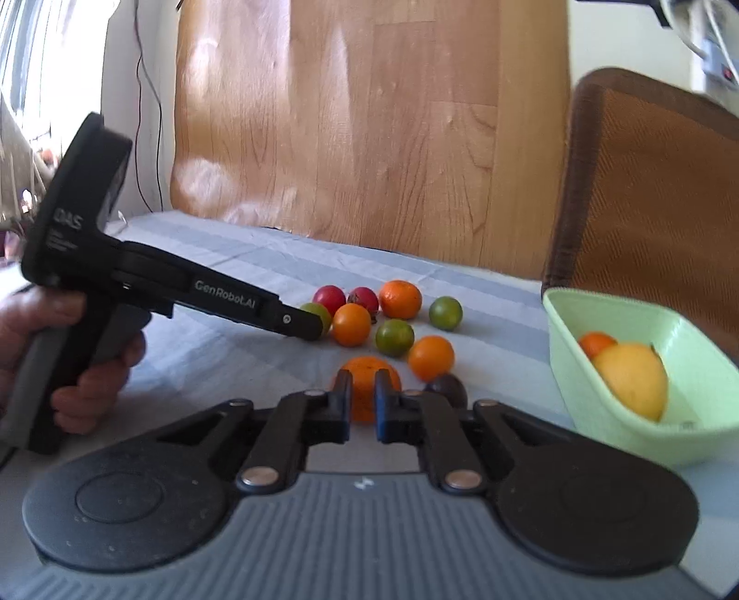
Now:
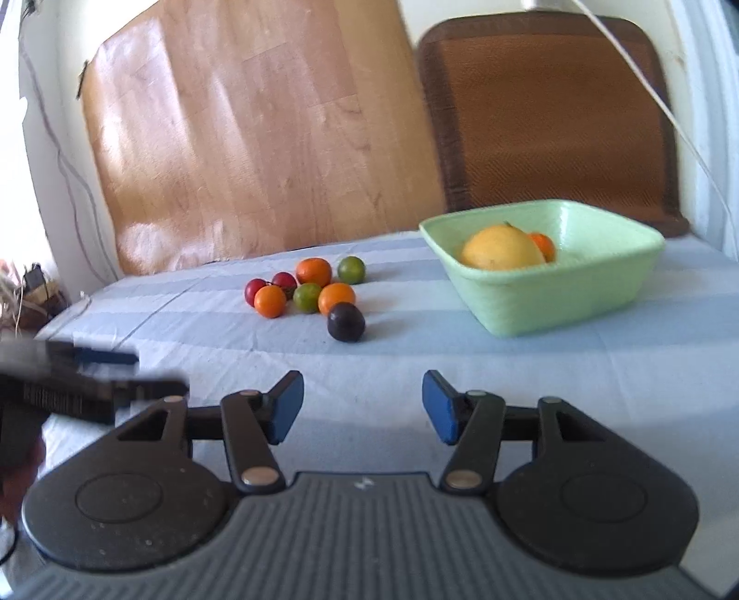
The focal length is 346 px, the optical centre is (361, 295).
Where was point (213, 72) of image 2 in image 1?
[337, 24]
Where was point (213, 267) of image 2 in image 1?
[272, 235]
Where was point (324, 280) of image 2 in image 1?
[410, 313]
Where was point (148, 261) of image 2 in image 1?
[201, 203]
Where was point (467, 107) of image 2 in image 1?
[608, 170]
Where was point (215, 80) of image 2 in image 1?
[338, 34]
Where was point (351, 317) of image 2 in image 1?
[455, 395]
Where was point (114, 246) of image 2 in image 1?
[169, 173]
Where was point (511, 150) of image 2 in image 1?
[633, 231]
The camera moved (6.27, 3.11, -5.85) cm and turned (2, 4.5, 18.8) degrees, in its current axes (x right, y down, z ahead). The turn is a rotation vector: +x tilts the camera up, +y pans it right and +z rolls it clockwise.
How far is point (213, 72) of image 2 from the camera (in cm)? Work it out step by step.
Match in image 1: (337, 24)
Lens distortion: too large to triangulate
Depth by eye ≈ 46.3 cm
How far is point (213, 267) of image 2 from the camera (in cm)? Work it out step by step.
Match in image 1: (272, 235)
Lens distortion: too large to triangulate
Depth by eye ≈ 57.3 cm
